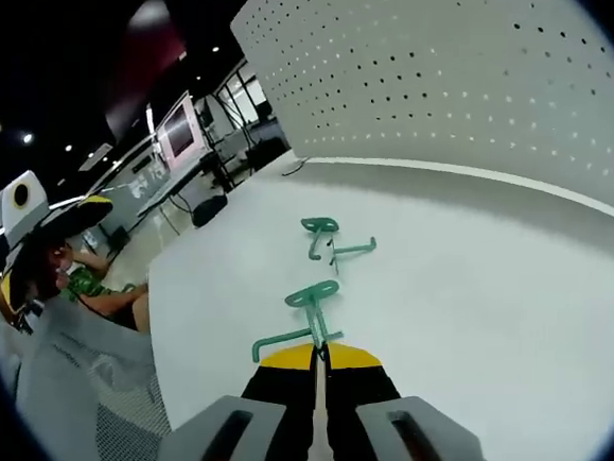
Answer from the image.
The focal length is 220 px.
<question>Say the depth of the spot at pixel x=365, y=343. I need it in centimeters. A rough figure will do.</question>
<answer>13</answer>
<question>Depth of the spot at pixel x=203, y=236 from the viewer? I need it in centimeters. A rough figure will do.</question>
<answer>41</answer>
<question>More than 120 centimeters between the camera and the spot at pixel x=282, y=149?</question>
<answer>Yep.</answer>
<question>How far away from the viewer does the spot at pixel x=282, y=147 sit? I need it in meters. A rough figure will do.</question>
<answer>2.44</answer>
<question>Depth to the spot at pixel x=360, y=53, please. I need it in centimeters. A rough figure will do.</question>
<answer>21</answer>
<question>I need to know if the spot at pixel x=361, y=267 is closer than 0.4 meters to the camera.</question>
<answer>Yep.</answer>
